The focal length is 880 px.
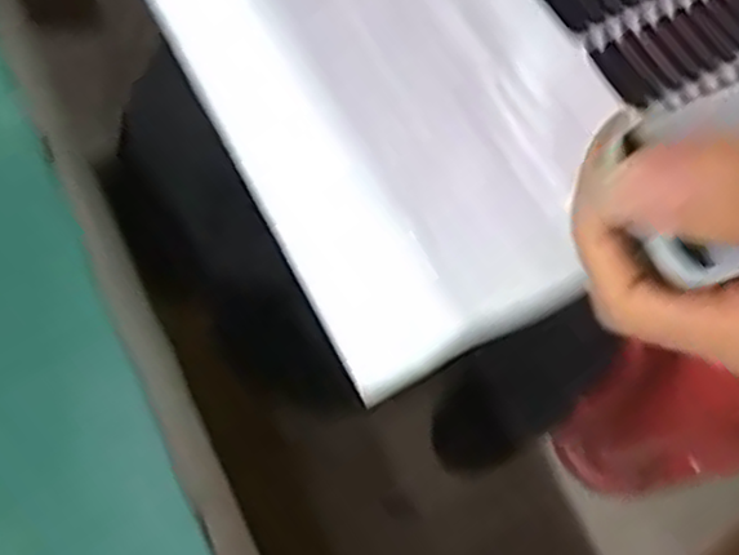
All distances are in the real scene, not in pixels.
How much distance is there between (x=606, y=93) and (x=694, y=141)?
0.431 feet

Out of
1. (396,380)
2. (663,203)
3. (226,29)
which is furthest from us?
(226,29)

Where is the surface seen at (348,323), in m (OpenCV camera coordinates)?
(-0.006, 0.014, 0.276)

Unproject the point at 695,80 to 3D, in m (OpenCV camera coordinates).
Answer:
(0.125, -0.075, 0.325)

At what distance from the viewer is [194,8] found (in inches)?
11.82

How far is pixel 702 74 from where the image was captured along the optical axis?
1.069 feet

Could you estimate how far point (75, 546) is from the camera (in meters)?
0.453

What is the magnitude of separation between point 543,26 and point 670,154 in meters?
0.156

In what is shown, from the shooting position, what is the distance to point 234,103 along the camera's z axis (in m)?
0.300

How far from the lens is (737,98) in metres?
0.214

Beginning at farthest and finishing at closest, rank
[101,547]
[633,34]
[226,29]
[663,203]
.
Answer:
[101,547] → [633,34] → [226,29] → [663,203]

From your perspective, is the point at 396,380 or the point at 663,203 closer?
the point at 663,203

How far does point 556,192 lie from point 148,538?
0.294 metres

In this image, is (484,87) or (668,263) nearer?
(668,263)

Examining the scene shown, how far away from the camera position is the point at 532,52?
32.6 cm

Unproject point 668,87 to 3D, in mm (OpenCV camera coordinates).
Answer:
(114, -73, 325)

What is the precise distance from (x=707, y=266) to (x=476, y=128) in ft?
0.406

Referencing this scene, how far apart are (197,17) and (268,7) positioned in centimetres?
2.5

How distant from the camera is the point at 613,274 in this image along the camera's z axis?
21.8cm

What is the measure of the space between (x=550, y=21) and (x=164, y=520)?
316mm

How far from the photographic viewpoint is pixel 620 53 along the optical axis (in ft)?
1.080

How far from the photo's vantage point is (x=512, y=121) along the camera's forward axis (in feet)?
1.001

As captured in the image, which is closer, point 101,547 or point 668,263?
point 668,263
